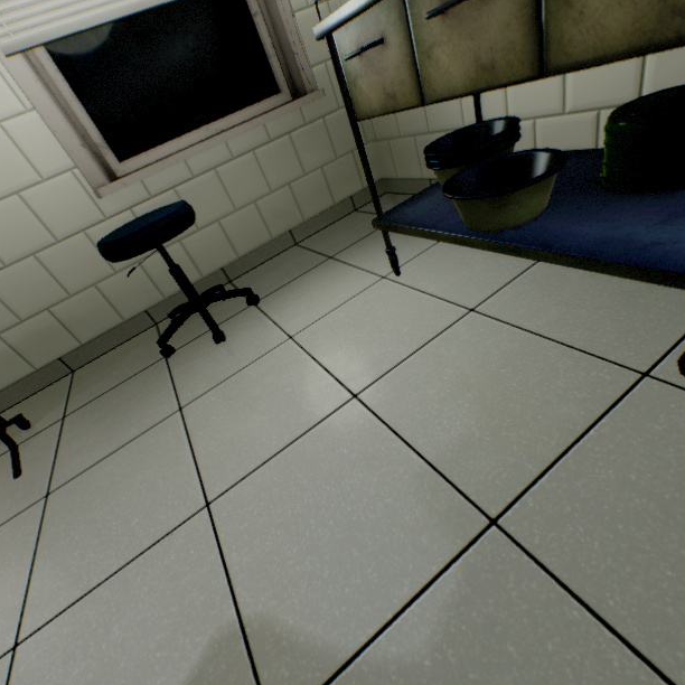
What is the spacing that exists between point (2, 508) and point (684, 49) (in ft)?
8.61

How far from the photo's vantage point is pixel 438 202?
4.42 ft

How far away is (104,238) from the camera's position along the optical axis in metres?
1.47

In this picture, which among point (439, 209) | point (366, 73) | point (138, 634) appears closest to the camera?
point (138, 634)

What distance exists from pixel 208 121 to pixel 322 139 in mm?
676

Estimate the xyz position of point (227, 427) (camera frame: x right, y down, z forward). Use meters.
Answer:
(-0.38, 0.28, 1.18)

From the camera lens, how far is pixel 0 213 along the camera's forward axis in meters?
1.61

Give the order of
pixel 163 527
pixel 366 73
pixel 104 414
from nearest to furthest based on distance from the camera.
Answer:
pixel 163 527 < pixel 366 73 < pixel 104 414

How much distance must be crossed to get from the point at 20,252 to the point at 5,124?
549 millimetres

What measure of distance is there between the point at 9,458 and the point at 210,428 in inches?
40.5

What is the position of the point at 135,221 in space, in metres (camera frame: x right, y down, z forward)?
(-0.89, -0.53, 1.52)

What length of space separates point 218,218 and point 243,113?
2.03ft

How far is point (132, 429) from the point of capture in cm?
136

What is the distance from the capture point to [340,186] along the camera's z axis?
241cm

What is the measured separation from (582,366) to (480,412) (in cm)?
28

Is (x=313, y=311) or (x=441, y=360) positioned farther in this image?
(x=313, y=311)

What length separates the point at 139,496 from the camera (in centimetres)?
107

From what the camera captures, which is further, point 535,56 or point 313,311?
point 313,311

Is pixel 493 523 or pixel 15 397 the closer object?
pixel 493 523

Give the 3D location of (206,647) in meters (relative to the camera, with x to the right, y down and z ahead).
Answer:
(-0.26, 0.59, 0.70)

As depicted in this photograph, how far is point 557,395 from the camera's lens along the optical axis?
863mm

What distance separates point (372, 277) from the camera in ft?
5.43

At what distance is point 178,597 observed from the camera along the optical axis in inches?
31.2
